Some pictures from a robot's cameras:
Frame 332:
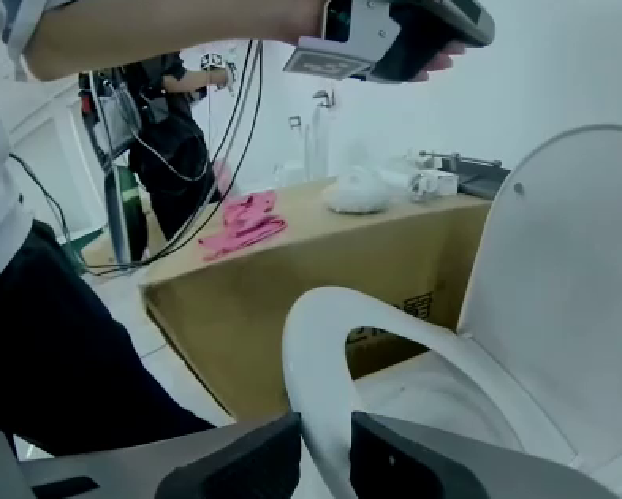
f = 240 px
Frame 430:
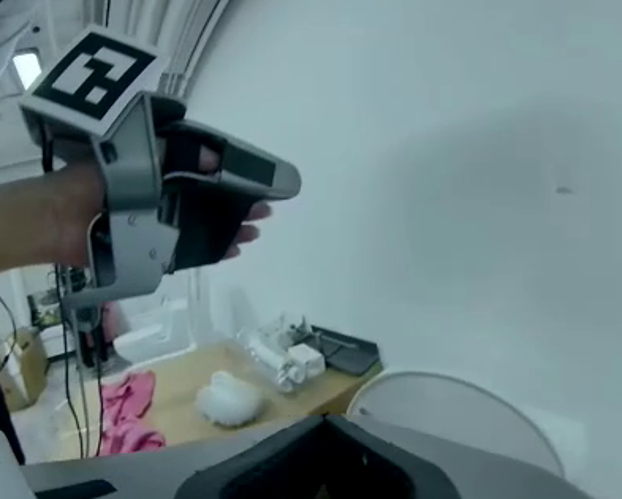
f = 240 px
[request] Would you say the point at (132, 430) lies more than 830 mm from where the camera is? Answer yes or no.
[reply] No.
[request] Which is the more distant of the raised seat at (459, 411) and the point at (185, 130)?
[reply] raised seat at (459, 411)
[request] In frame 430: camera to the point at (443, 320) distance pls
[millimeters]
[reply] 427
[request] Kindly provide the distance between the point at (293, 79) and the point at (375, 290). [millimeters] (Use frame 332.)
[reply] 2552
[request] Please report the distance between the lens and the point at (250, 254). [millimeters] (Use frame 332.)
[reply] 365
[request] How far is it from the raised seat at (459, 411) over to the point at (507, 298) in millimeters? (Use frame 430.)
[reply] 229
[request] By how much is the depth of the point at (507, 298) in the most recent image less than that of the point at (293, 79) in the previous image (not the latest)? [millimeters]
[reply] 1911
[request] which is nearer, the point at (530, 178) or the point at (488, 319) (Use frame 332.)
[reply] point at (530, 178)
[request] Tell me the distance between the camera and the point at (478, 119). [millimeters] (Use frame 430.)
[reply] 358
